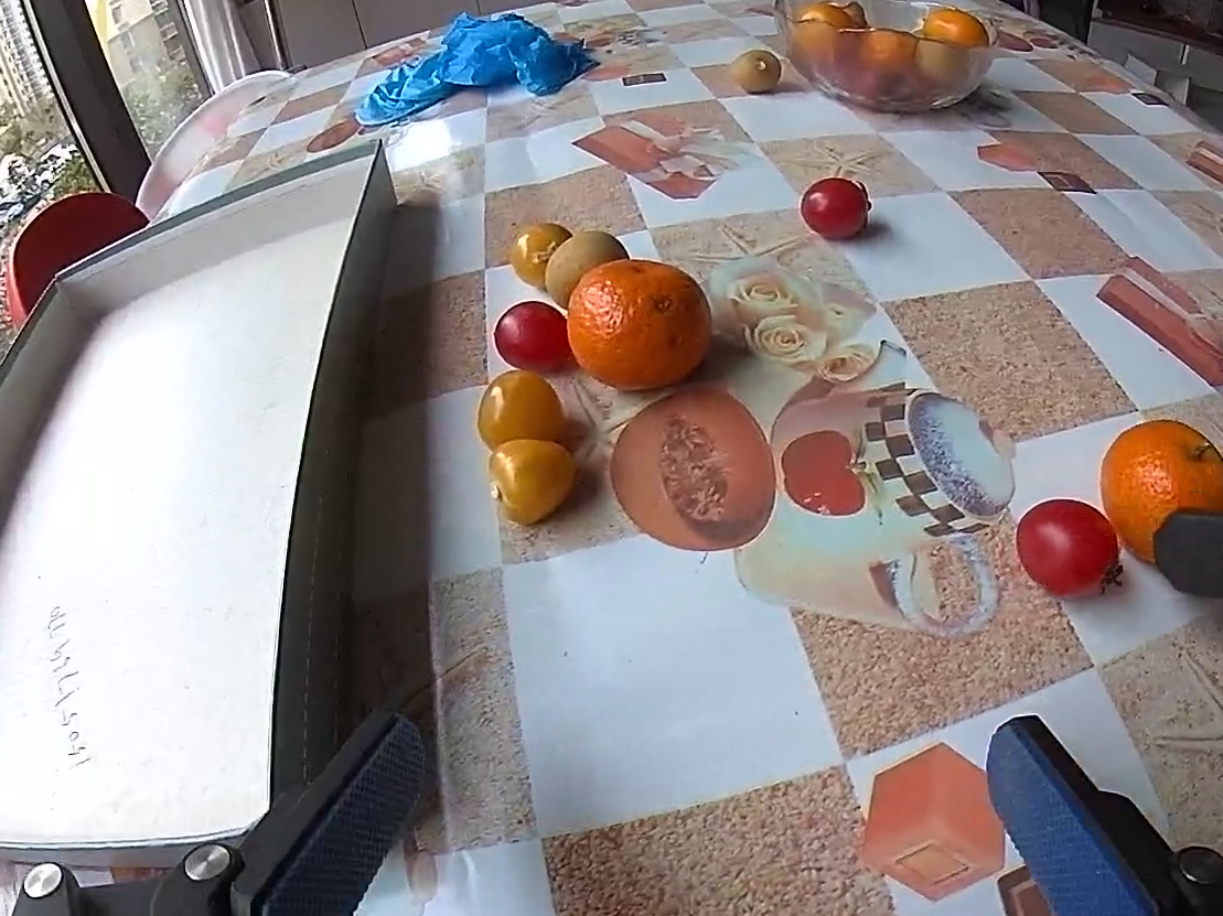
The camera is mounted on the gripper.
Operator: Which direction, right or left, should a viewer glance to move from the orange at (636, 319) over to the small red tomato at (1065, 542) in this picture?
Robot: right
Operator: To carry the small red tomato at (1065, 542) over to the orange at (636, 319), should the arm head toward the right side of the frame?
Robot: no
